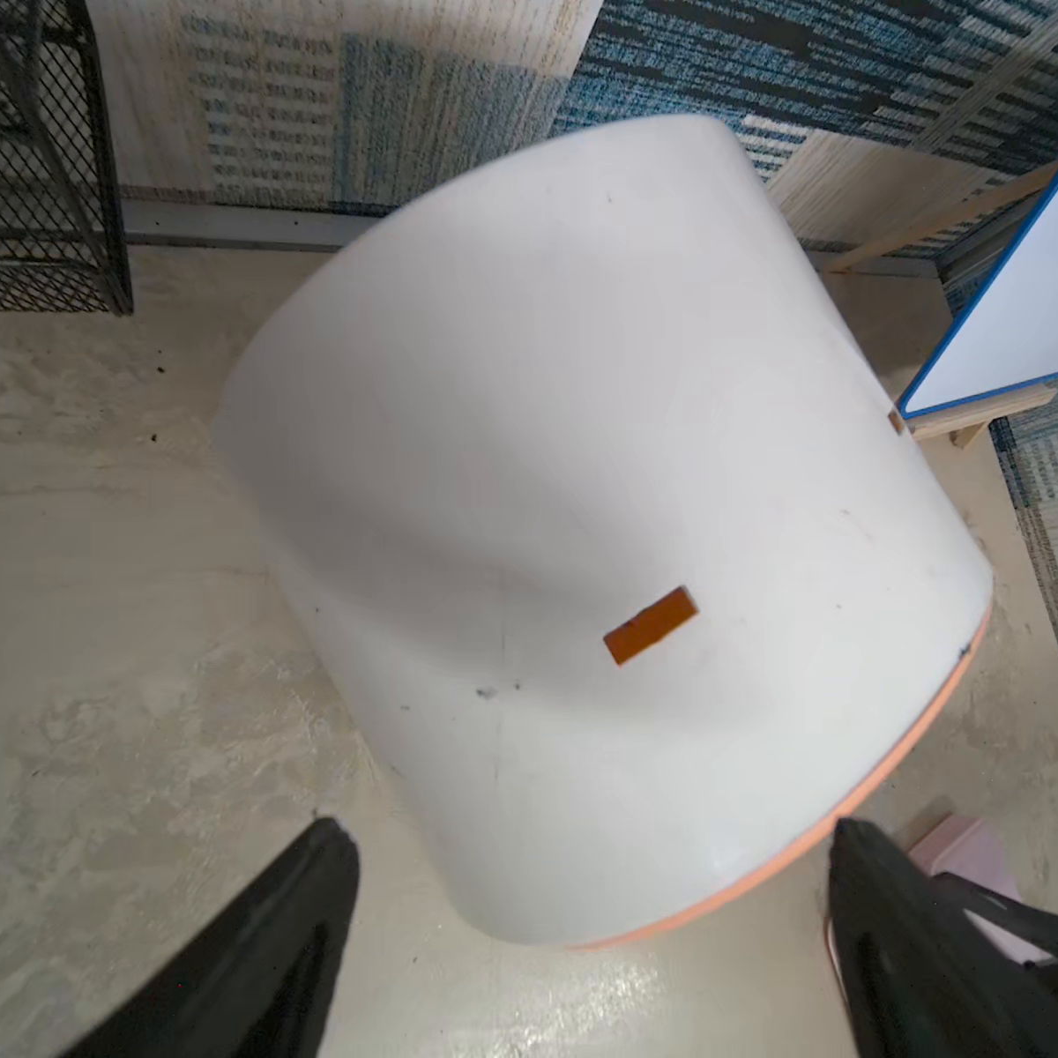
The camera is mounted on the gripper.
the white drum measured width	7.0in
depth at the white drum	5.5in
